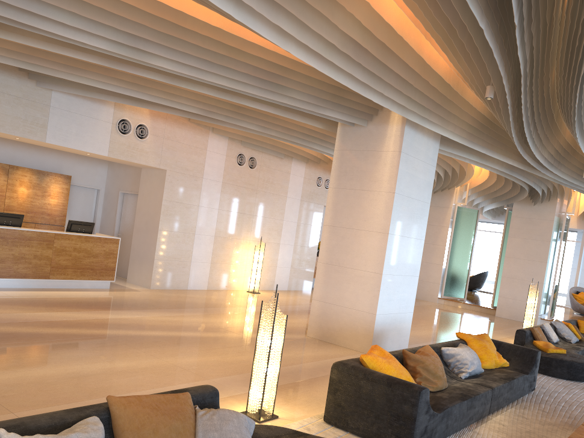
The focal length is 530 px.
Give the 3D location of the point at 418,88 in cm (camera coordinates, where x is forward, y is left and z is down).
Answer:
(693, -163, -167)

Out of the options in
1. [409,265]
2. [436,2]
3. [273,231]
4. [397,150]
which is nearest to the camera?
[436,2]

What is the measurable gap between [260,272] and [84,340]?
7164 millimetres

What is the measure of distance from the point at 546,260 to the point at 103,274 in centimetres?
1218

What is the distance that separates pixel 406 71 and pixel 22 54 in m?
5.56

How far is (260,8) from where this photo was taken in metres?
4.91

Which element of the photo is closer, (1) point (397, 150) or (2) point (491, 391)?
(2) point (491, 391)

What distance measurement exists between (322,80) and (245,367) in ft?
13.4

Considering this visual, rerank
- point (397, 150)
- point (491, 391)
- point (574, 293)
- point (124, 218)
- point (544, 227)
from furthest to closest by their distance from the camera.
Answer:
point (574, 293) > point (544, 227) > point (124, 218) > point (397, 150) > point (491, 391)

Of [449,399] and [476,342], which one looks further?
[476,342]

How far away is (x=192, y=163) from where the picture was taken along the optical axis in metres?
12.2

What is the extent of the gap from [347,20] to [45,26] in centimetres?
336

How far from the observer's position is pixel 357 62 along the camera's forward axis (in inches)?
248

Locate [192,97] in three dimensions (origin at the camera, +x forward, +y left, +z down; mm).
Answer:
(9295, 1674, -2048)

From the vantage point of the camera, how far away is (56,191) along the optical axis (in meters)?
12.2

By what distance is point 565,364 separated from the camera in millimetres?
8040

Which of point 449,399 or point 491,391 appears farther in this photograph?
point 491,391

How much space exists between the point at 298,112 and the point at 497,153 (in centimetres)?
362

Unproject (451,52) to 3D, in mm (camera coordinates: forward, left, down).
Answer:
(5754, -1700, -1778)

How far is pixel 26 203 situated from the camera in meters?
11.7

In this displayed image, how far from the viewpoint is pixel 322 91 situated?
25.7ft

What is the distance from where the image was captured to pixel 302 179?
1520 cm

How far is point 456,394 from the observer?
5165mm
